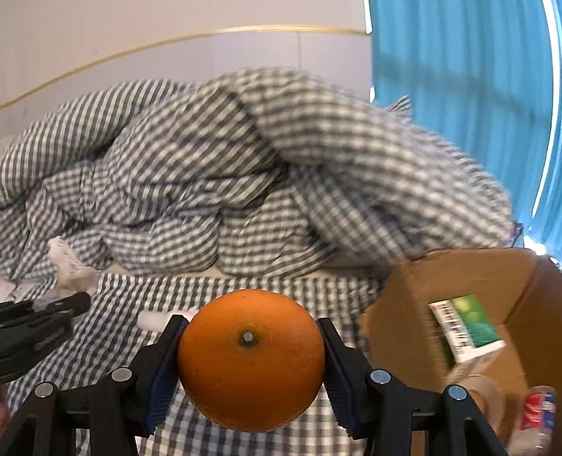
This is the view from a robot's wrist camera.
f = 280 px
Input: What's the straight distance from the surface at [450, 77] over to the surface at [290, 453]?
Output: 167.6 centimetres
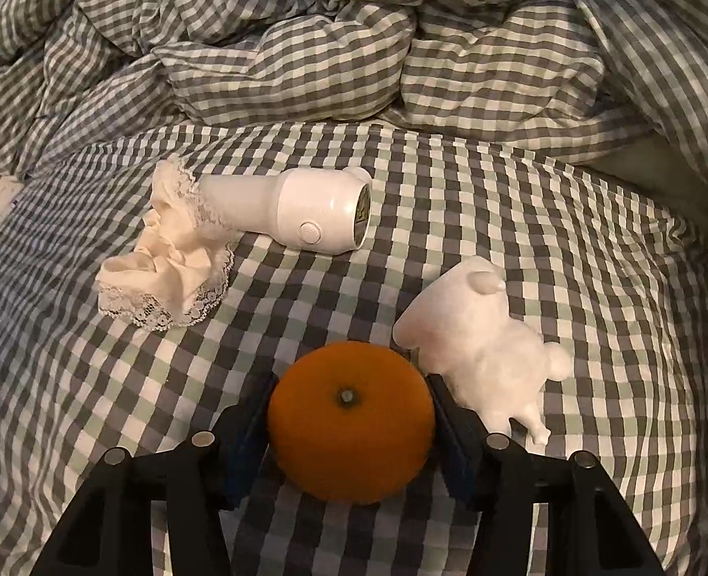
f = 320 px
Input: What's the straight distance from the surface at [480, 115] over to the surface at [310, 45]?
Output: 15.1 centimetres
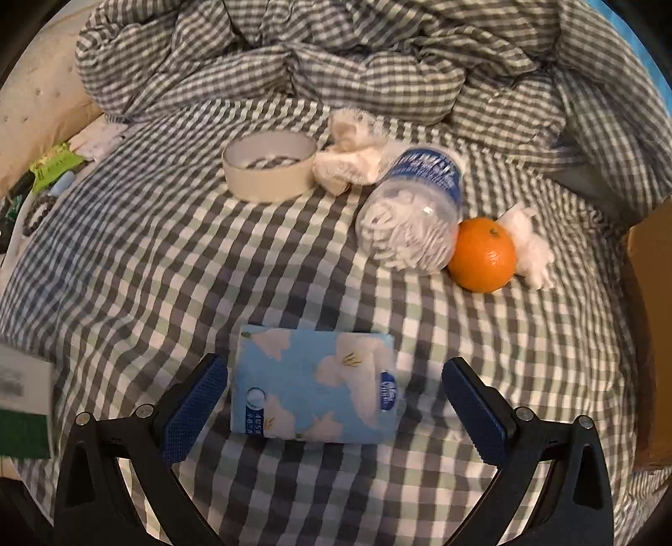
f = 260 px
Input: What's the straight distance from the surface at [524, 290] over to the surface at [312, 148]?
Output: 21.7 centimetres
